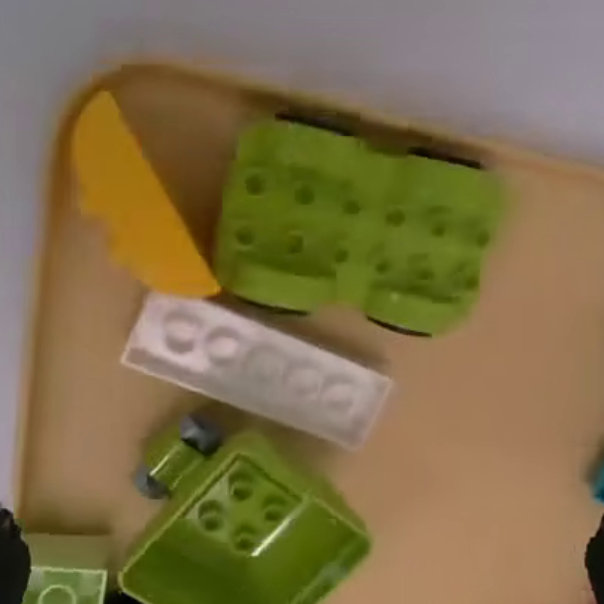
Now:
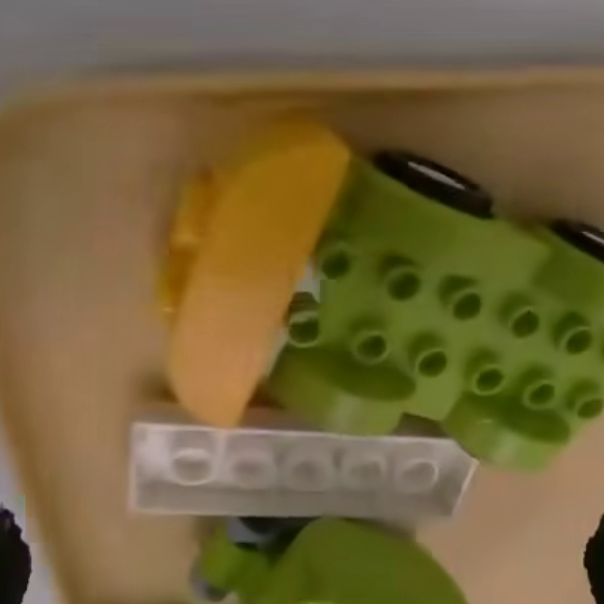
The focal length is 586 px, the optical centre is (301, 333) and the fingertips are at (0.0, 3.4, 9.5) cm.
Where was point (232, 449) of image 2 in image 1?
[210, 341]
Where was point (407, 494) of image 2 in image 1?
[329, 422]
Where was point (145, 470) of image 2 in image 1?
[141, 337]
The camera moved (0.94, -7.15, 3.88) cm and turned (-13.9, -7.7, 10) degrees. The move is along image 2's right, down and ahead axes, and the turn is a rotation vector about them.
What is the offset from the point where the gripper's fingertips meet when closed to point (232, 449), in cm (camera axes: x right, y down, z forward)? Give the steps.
Match in image 1: (210, 341)
Lens distortion: small
Corrected for the turn = (210, 341) rotated by (13.9, 7.7, -10) degrees = (278, 207)
Shift in y = 207 − 449 = -242 px
Pixels from centre = 207 − 333 = -126 px
Depth = (focal length × move down − pixels from centre × move ahead) / shift = (586 × (-7.15) − (-126) × 3.88) / (-242) = (-4189.9 − (-488.88)) / (-242) = -3701.02 / (-242) = 15.3 cm
Right of the camera = (x − centre x) × depth / focal length = (232 − 301) × 15.3 / 586 = -1.8 cm
Down from the camera = (y − centre y) × depth / focal length = (449 − 333) × 15.3 / 586 = 3.0 cm
From the fingertips = (right, down, depth) − fingertips = (-1.8, 3.0, 15.3) − (0.0, 3.4, 9.5) = (-1.8, -0.4, 5.8) cm
Would closing now pinch that exact spot? no
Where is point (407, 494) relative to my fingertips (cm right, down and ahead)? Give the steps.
Match in image 1: (329, 422)
Lens distortion: small
Corrected for the turn = (329, 422) rotated by (13.9, 7.7, -10) degrees = (411, 267)
Shift in y = 267 − 494 = -227 px
Pixels from centre = 267 − 333 = -66 px
Depth = (focal length × move down − pixels from centre × move ahead) / shift = (586 × (-7.15) − (-66) × 3.88) / (-227) = (-4189.9 − (-256.08)) / (-227) = -3933.82 / (-227) = 17.3 cm
Right of the camera = (x − centre x) × depth / focal length = (407 − 301) × 17.3 / 586 = 3.1 cm
Down from the camera = (y − centre y) × depth / focal length = (494 − 333) × 17.3 / 586 = 4.8 cm
From the fingertips = (right, down, depth) − fingertips = (3.1, 4.8, 17.3) − (0.0, 3.4, 9.5) = (3.1, 1.4, 7.8) cm
Would closing now pinch that exact spot? no
